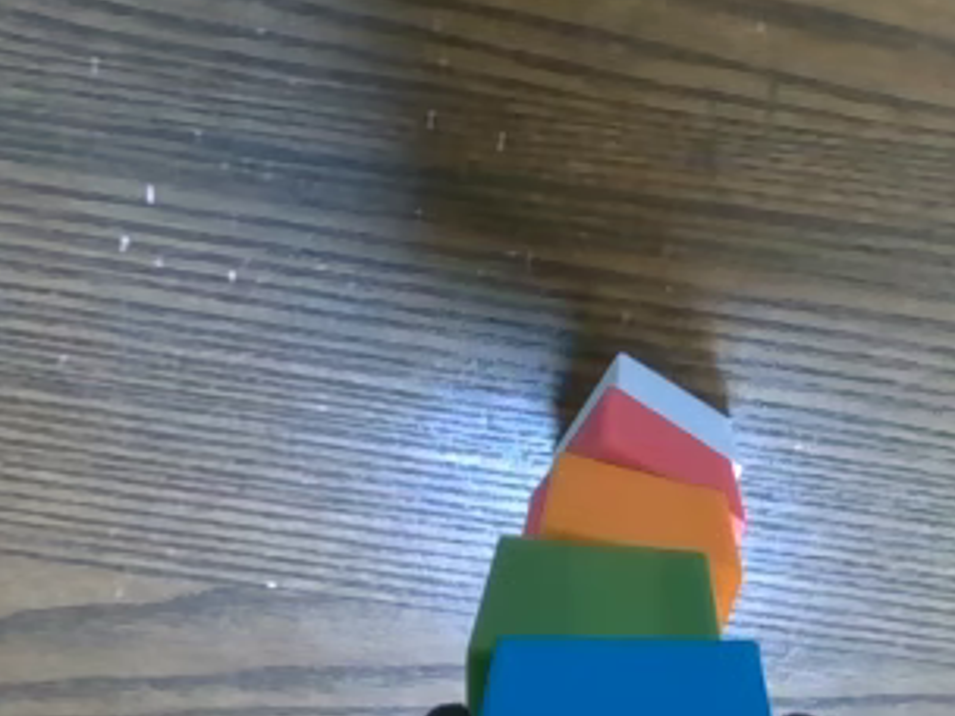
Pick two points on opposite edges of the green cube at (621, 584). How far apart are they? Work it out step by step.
Physical size ~ 2.6 cm
Endpoints: (472, 632), (703, 558)
Apparent size = sqrt((703 - 472)**2 + (632 - 558)**2) = 243 px
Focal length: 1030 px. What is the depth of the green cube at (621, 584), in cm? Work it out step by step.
Depth = focal length * physical size / apparent size = 1030 * 2.6 / 243 = 11.0 cm
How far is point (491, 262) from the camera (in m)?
0.19
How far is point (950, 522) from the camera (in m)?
0.21
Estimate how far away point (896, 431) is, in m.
0.20
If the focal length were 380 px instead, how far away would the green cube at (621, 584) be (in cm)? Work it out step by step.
Depth = focal length * physical size / apparent size = 380 * 2.6 / 243 = 4.1 cm
